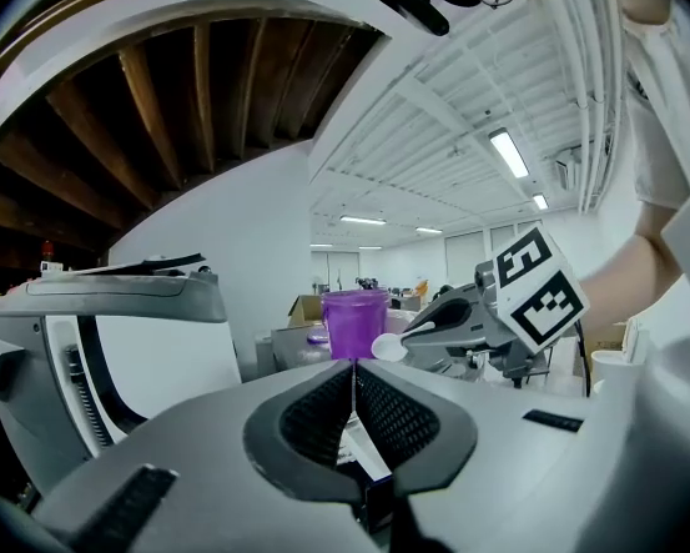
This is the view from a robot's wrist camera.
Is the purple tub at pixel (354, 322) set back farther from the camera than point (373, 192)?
no
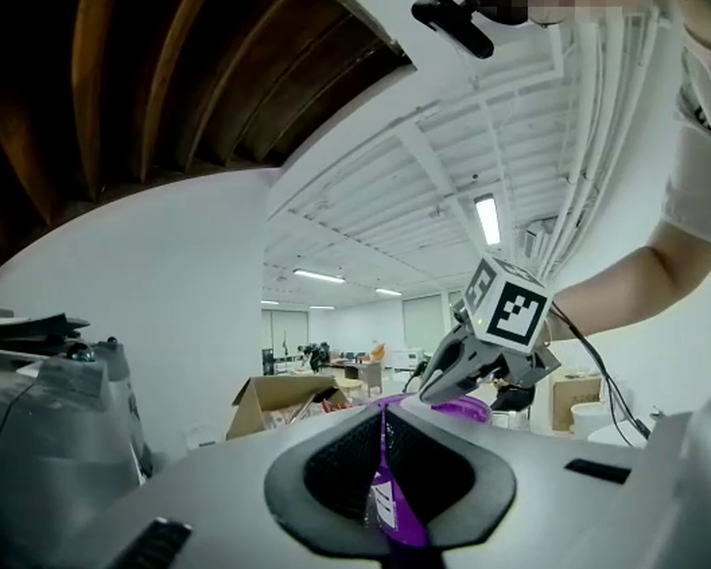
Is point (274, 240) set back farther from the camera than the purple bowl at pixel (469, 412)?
yes
